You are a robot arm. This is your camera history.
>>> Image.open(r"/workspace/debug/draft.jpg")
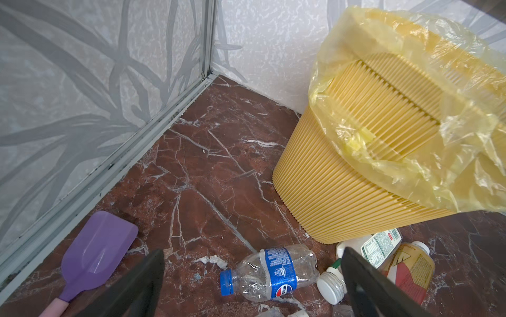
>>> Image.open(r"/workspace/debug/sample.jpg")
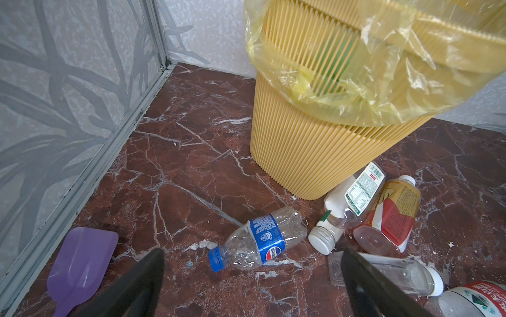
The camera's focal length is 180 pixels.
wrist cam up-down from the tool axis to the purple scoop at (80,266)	Down 15.3 centimeters
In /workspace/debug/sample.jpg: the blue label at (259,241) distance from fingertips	18.8 centimeters
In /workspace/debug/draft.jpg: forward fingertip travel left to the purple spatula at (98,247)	11.6 centimeters
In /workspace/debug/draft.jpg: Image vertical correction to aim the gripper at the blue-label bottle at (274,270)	Down
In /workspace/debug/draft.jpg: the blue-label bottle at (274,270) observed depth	27.1 centimeters
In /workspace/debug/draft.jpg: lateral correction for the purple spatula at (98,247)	Left 21.9 centimeters
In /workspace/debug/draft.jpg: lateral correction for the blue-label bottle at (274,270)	Right 3.7 centimeters
